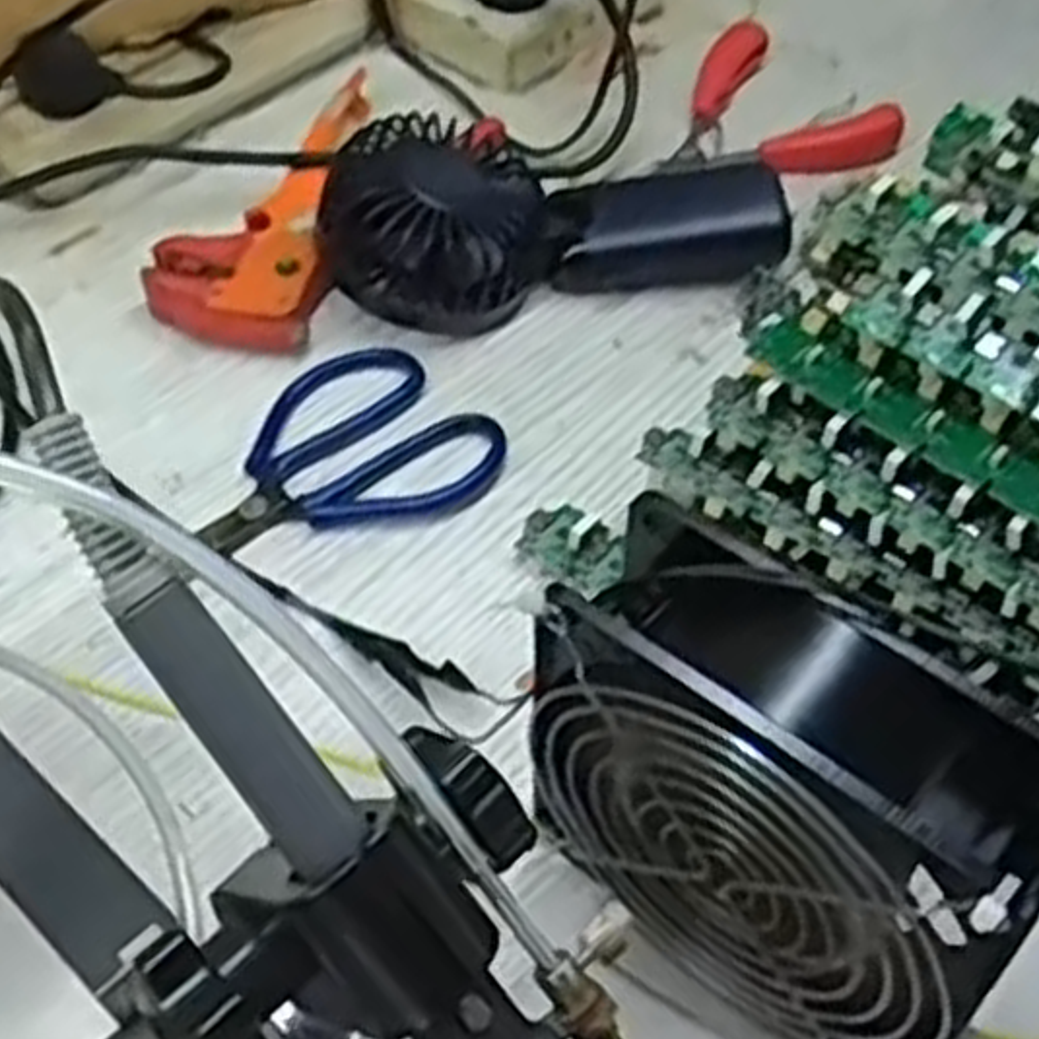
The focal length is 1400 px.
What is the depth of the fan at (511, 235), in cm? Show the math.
Edge pixels: (321, 193), (788, 253)
True size ~ 18.7 cm
Size in pixels = sqrt((788 - 321)**2 + (253 - 193)**2) = 471 px
Depth = focal length * true size / size in pixels = 1400 * 18.7 / 471 = 55.6 cm
